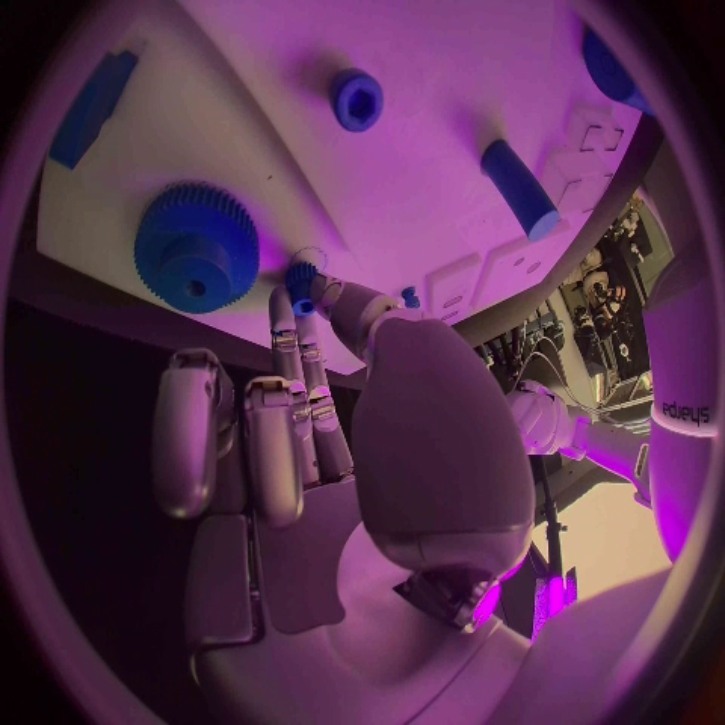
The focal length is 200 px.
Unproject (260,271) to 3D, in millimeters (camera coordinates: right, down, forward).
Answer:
(-56, -42, 106)

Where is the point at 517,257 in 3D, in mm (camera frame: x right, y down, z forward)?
(160, -84, 156)

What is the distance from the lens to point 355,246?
100 millimetres

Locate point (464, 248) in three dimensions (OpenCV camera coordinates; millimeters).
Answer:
(88, -75, 143)

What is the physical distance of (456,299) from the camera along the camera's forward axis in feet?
0.68

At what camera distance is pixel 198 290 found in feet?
0.25

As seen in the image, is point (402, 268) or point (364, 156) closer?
point (364, 156)

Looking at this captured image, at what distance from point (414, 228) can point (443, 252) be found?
0.06 meters

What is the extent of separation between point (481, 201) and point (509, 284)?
180mm

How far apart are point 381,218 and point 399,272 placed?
0.222ft

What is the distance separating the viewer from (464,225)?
0.12 metres

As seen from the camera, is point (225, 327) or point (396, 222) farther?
point (225, 327)

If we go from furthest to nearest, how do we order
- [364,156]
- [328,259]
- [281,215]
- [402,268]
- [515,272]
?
[515,272]
[402,268]
[328,259]
[281,215]
[364,156]

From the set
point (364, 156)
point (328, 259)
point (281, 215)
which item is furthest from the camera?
point (328, 259)

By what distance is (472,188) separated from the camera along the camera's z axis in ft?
0.26

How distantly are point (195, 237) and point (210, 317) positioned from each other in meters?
0.07

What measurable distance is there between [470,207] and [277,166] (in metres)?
0.10

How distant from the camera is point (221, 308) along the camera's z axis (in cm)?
11.6

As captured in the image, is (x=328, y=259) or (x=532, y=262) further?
(x=532, y=262)

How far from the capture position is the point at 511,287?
0.23 m

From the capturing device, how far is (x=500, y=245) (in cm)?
14.8

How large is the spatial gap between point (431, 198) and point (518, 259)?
15.2 centimetres

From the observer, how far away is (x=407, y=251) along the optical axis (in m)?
0.13
